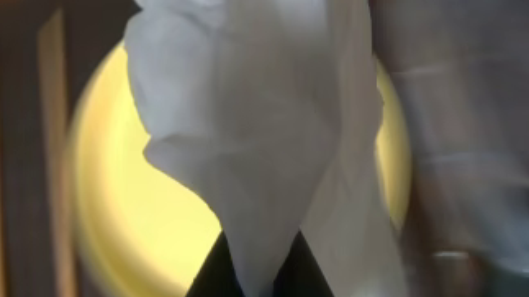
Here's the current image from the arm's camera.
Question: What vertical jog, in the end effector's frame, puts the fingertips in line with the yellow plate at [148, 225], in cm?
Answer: down 13 cm

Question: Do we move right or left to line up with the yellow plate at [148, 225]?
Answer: left

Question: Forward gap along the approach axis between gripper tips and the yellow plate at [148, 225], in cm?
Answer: about 17 cm

